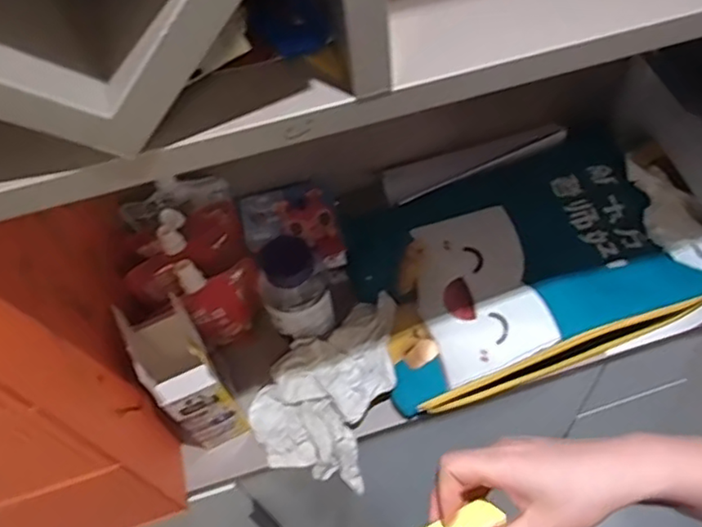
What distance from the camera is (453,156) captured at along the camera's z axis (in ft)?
2.381

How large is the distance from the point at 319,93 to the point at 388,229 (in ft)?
1.299

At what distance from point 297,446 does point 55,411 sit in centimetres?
26.1

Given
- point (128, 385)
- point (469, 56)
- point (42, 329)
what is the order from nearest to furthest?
point (469, 56) → point (42, 329) → point (128, 385)

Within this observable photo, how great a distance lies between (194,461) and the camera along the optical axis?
60.1cm

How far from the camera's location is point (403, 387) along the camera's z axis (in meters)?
0.598

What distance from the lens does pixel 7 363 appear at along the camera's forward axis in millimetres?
345

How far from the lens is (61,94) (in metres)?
0.251

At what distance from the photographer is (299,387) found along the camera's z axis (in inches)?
24.33

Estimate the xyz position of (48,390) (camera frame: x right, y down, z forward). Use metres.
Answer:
(-0.176, 0.074, 0.382)

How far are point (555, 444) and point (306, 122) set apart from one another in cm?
26.4

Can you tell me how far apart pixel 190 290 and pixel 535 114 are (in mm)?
419

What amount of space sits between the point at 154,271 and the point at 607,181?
474 millimetres

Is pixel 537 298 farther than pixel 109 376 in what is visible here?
Yes

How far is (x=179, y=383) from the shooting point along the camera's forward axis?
506mm

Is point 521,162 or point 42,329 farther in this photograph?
point 521,162

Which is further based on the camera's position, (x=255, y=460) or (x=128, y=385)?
(x=255, y=460)

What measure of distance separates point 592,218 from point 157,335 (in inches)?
17.50

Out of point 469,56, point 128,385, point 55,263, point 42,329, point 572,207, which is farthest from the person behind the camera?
point 572,207

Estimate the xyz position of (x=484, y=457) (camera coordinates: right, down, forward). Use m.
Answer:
(0.086, 0.125, 0.405)

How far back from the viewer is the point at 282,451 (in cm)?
59.5

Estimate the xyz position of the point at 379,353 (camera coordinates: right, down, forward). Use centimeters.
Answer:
(2.8, 8.7, 61.6)

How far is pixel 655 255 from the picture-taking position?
0.627 meters
